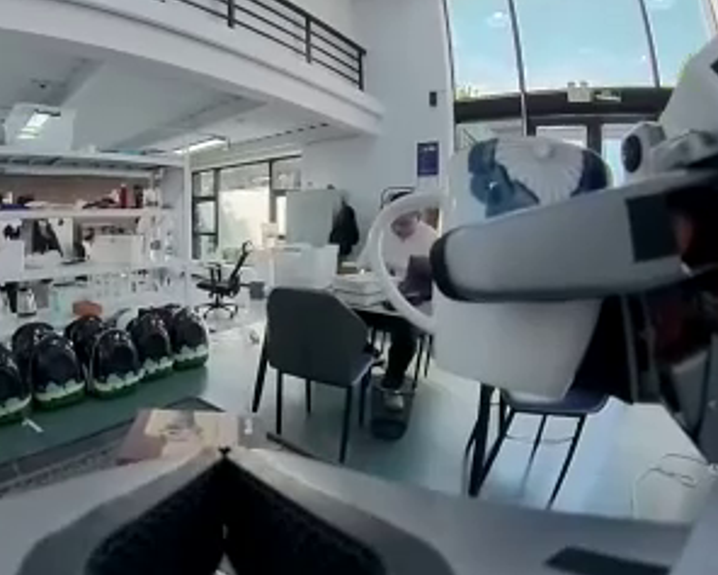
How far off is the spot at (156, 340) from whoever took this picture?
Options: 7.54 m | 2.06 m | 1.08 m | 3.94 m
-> 2.06 m
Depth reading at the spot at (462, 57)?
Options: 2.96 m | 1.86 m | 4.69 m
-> 4.69 m
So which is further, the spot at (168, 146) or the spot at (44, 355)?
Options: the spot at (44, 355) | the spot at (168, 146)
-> the spot at (168, 146)
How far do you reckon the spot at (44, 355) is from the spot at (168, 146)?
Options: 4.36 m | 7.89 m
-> 4.36 m
